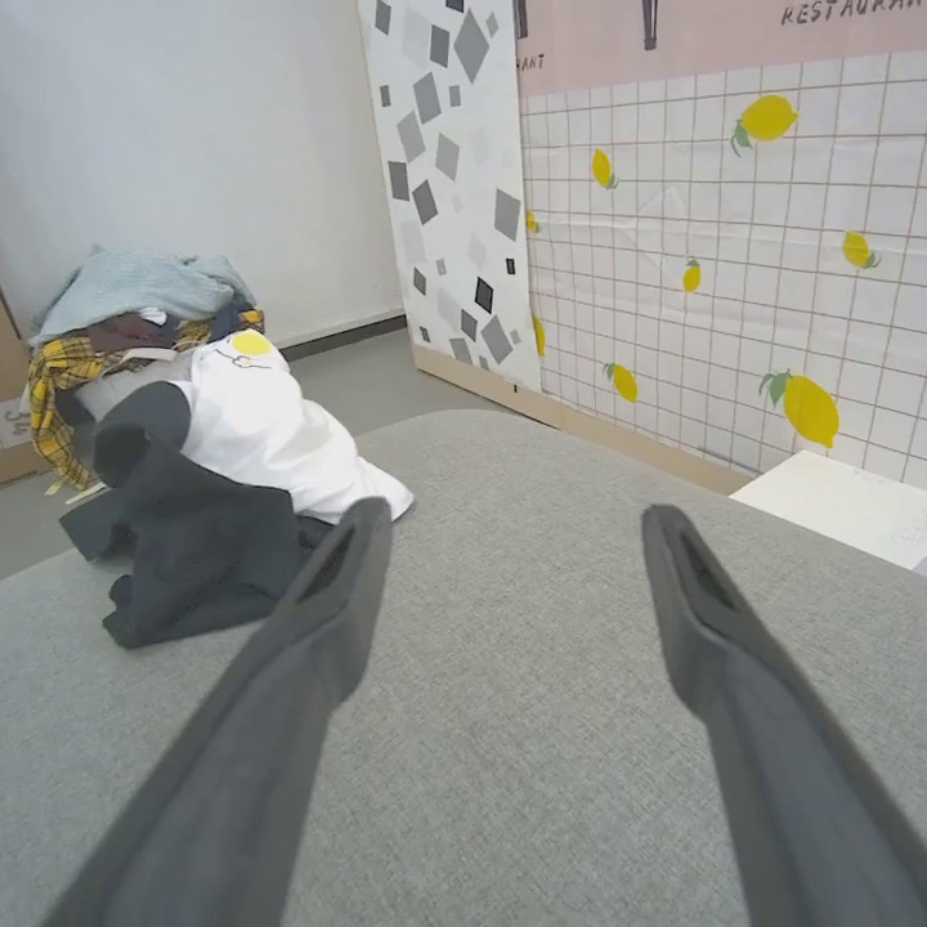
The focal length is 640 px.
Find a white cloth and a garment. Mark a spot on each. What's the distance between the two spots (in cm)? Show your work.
White cloth: pixel (268, 439), depth ≈ 35.8 cm
Garment: pixel (193, 287), depth ≈ 138.8 cm
Difference across the image ≈ 64.1 cm
Depth difference = 138.8 - 35.8 = 103.0 cm
Total distance = √(difference across the image² + depth difference²) = √(64.1² + 103.0²) = 121.3 cm
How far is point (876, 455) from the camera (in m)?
0.824
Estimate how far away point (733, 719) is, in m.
0.073
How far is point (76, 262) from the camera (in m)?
1.610
